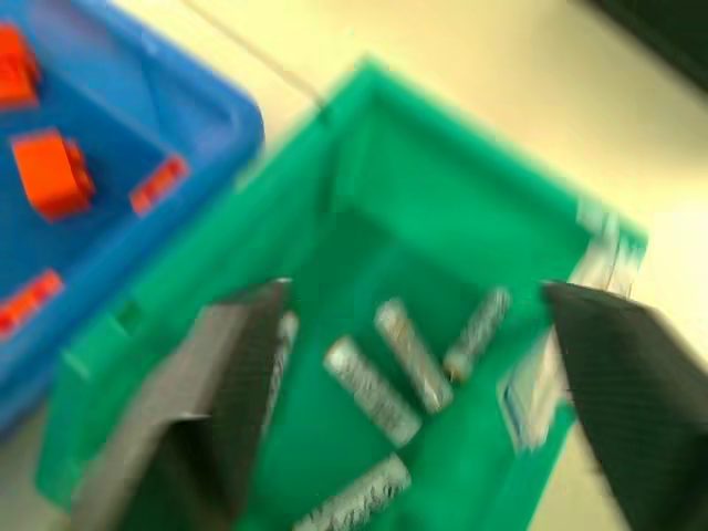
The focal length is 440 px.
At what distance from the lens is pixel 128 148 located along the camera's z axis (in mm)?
218

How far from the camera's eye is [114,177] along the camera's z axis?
212 millimetres

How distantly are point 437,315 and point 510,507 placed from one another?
9.8 centimetres

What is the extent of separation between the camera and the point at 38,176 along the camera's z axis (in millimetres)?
190

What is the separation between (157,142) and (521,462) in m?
0.214

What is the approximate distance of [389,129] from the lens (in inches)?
7.30

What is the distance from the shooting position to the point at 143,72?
0.664 feet

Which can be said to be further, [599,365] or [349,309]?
[349,309]

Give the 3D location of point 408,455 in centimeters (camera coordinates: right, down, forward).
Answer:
(2.7, 8.4, 19.2)

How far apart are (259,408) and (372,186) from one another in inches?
6.28

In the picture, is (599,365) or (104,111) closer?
(599,365)

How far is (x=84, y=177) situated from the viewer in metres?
0.202

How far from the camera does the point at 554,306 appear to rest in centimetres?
9.5

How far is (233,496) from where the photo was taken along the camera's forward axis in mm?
68

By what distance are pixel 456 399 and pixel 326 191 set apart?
0.367 ft

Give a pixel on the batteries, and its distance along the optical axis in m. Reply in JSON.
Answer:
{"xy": [371, 389], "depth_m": 0.195}

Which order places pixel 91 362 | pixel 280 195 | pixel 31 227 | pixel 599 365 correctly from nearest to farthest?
pixel 599 365
pixel 91 362
pixel 280 195
pixel 31 227

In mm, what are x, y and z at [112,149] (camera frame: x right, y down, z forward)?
(-118, -58, 217)
